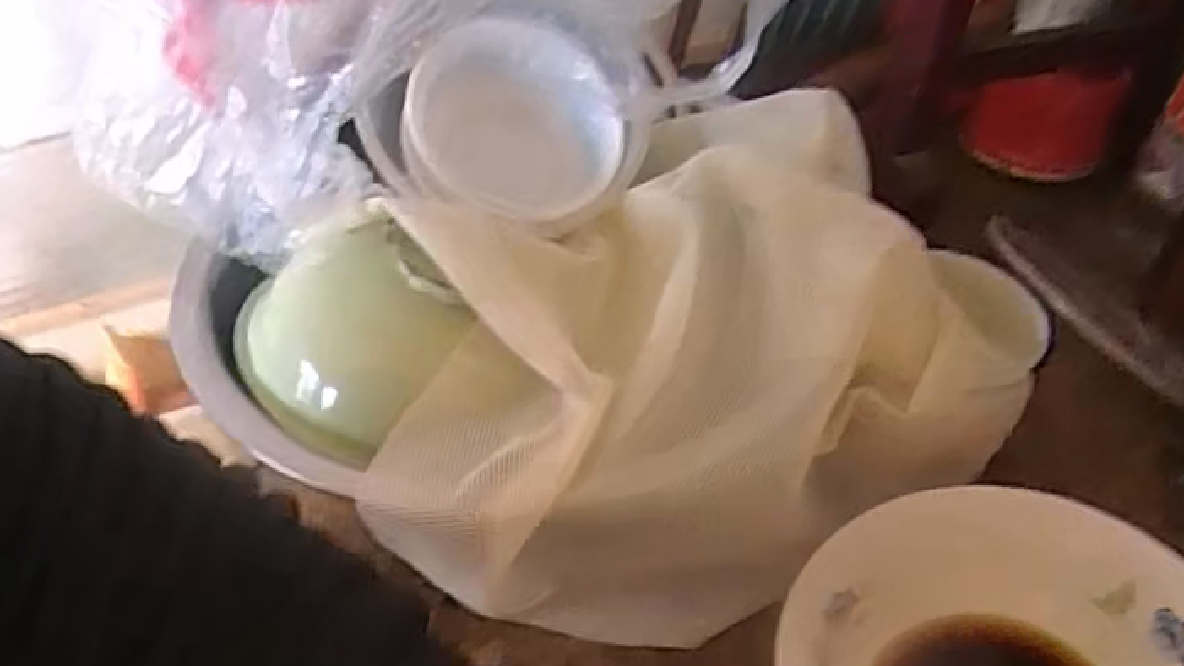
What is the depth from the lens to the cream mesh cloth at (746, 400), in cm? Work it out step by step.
Opposite edges: (412, 404), (1027, 400)
Actual span parallel to the image plane ≈ 31.1 cm
Span in pixels = √((1027 − 412)² + (404 − 400)²) = 615 px
Focal length ≈ 970 px
Depth = focal length × actual span ÷ span in pixels = 970 × 31.1 ÷ 615 = 49.1 cm
